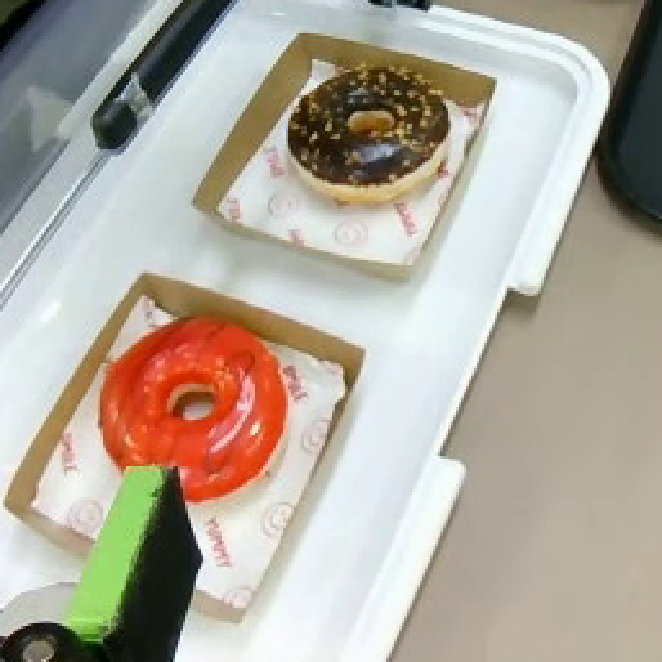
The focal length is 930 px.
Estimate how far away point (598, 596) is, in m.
0.401
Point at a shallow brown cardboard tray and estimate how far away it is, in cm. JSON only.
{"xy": [459, 86], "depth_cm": 55.7}
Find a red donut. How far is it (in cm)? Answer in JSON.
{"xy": [202, 356], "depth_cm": 44.3}
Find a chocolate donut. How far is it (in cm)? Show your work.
Position in the image: (367, 137)
Endpoints: (289, 135), (446, 135)
Apparent size = 446 - 289 = 157 px
Physical size ≈ 9.1 cm
Distance from the camera = focal length · physical size / apparent size = 930 · 9.1 / 157 = 53.9 cm
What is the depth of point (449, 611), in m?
0.402
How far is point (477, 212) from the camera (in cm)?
52.2
